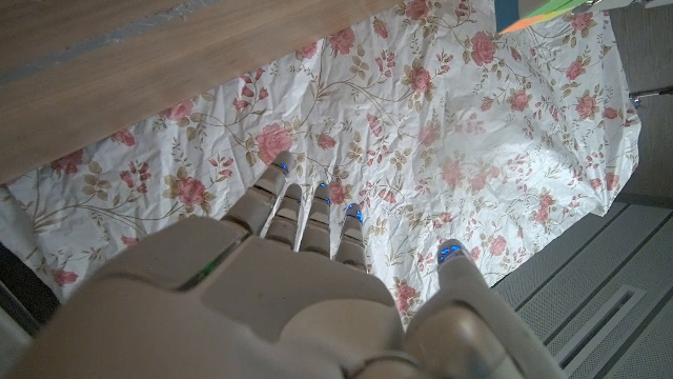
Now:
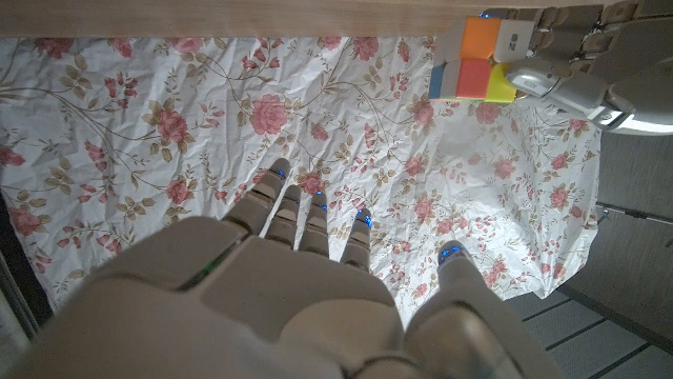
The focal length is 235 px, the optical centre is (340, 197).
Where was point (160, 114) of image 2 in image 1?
[177, 185]
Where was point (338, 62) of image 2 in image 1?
[321, 67]
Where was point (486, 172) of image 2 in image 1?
[502, 111]
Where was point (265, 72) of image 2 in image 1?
[257, 105]
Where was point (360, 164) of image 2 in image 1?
[374, 156]
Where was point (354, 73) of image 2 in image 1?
[340, 70]
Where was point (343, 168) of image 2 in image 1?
[359, 166]
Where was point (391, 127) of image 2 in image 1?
[393, 107]
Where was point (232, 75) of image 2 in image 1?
[229, 121]
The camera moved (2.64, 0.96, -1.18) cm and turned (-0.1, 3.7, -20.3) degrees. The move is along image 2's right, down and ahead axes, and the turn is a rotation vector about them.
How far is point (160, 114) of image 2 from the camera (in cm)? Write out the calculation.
Same point in image 1: (177, 185)
Lens distortion: small
With the camera's turn undone = (177, 185) rotated by (0.1, -3.7, 20.3) degrees = (169, 123)
Parallax in x = 169 - 160 = 9 px, too small to triangulate
Depth ≈ 46.8 cm
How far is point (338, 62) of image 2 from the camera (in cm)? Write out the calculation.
Same point in image 1: (321, 67)
Lens distortion: small, but non-square pixels can throw off triangulation
Depth ≈ 53.7 cm
